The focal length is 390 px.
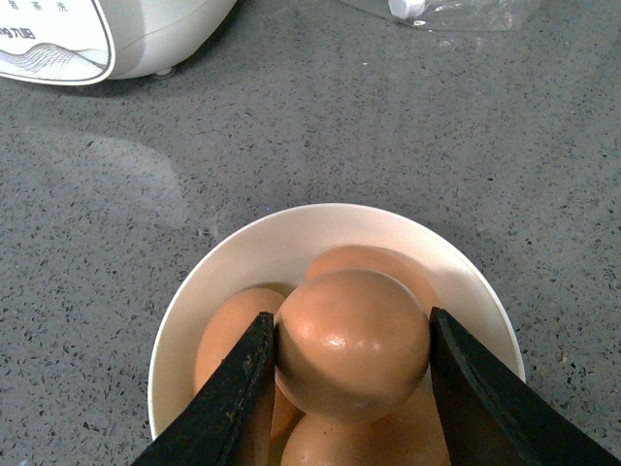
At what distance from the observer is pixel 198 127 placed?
25.7cm

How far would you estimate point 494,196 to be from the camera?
20.9 centimetres

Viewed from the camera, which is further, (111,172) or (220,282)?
(111,172)

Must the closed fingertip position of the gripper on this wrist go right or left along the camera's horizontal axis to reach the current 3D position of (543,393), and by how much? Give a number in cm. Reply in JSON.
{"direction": "right", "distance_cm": 8.6}

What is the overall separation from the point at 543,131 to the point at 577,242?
0.080 m

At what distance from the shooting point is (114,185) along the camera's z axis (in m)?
0.234

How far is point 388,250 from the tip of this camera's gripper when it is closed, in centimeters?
5.5

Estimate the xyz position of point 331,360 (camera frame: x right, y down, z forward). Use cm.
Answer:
(0.4, 2.7, 8.6)

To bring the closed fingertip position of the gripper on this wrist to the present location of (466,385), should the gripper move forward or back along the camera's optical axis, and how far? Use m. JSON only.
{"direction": "back", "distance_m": 0.024}

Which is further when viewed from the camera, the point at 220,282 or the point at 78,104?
the point at 78,104

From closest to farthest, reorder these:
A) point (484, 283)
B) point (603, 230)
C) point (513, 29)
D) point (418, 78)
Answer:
1. point (484, 283)
2. point (603, 230)
3. point (418, 78)
4. point (513, 29)

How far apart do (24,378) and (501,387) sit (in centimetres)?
19.7

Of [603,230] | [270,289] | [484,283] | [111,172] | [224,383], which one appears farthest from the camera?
[111,172]

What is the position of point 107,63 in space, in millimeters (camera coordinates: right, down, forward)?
(-126, -108, 237)

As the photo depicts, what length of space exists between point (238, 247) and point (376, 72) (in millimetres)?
193

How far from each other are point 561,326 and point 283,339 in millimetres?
140

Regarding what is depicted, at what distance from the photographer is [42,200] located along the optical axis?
0.761 ft

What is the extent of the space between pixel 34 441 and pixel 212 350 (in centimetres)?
9.9

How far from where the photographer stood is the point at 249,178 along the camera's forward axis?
22.9cm

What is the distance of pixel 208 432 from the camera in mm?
61

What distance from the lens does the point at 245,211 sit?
21.5 centimetres

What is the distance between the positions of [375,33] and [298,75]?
0.078 metres

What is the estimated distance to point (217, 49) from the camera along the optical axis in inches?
12.08

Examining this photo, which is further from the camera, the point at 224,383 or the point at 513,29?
the point at 513,29

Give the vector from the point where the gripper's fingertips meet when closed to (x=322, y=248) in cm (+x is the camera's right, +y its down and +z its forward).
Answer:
(-0.3, -1.8, 5.5)

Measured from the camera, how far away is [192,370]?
13.4 centimetres

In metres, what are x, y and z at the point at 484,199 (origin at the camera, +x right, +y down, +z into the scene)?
(0.094, -0.021, 0.208)
